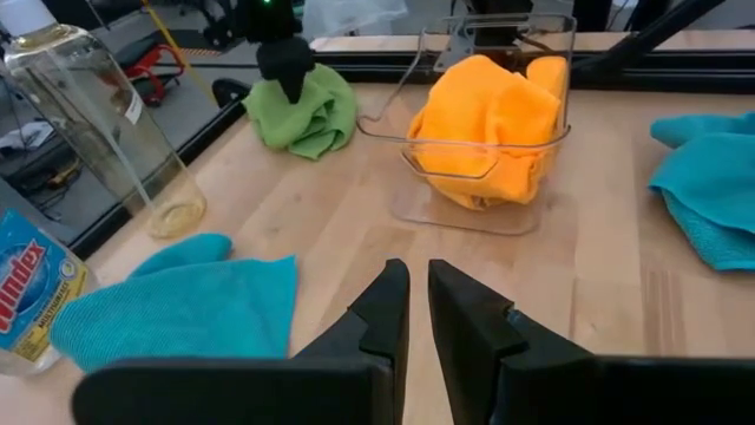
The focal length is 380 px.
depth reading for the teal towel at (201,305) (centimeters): 30.3
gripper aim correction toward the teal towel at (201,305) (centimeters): 15.4 left, then 11.4 down
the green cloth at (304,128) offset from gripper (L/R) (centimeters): 11.0 left
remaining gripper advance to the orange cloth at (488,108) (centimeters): 28.3
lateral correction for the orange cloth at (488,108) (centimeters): 9.2 right
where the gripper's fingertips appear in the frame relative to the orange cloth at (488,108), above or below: below
